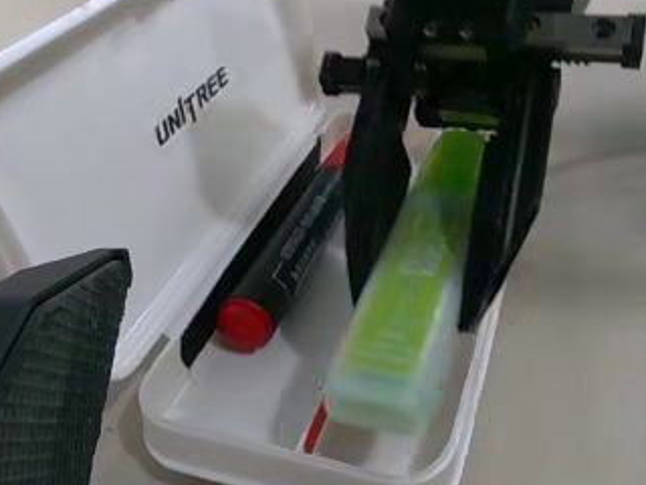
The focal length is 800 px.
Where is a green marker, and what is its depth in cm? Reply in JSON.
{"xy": [410, 277], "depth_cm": 21.6}
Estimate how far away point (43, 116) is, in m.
0.184
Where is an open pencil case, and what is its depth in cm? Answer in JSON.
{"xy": [186, 116], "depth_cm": 23.5}
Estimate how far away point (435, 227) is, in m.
0.228
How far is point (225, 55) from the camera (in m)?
0.256
